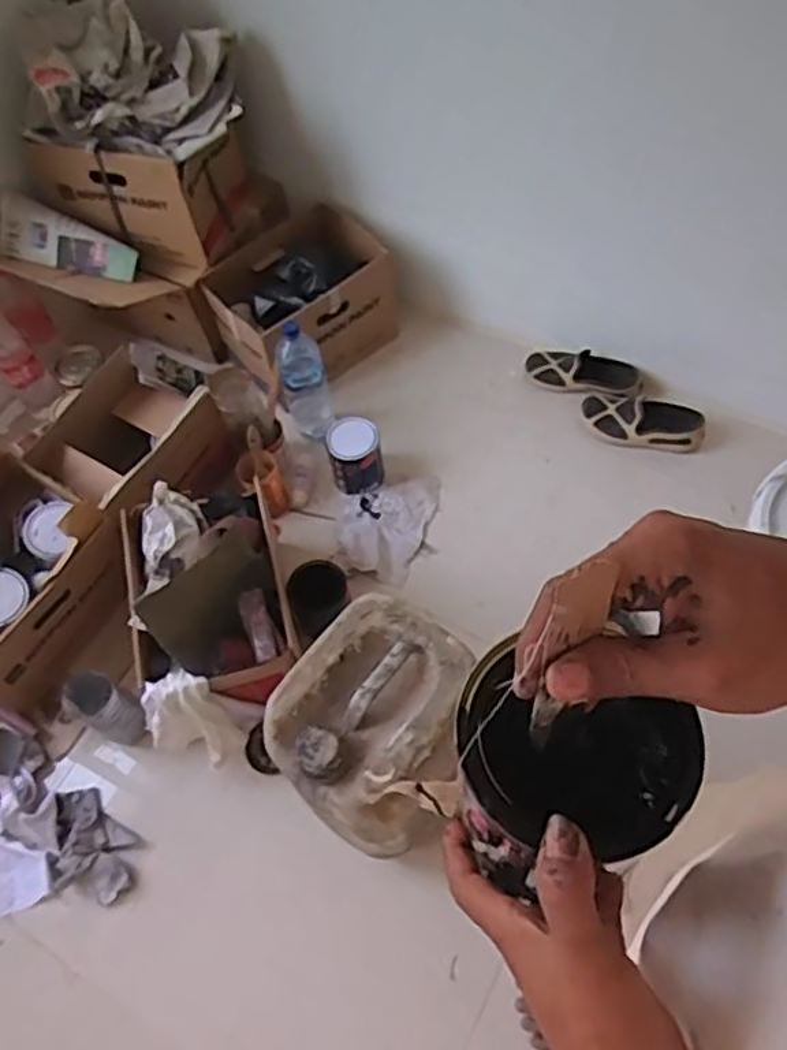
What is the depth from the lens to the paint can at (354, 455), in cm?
157.3
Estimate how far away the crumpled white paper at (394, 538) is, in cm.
158.1
